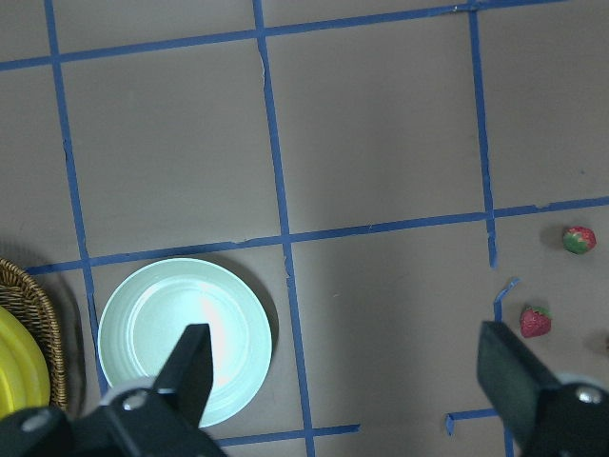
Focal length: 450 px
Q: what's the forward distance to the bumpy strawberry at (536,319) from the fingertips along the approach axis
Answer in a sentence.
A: Along the gripper's pointing direction, the bumpy strawberry at (536,319) lies ahead of the fingertips by 32.5 cm.
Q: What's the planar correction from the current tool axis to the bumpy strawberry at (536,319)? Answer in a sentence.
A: The in-plane displacement from the gripper axis to the bumpy strawberry at (536,319) amounts to 23.3 cm to the right and 13.4 cm down.
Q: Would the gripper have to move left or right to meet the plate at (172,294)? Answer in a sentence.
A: To reach the plate at (172,294), the hand has to go left.
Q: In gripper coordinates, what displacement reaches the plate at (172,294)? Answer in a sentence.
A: Using the gripper's own axes, the move from the fingertips to the plate at (172,294) is 18.2 cm to the left, 11.4 cm down and 34.0 cm forward.
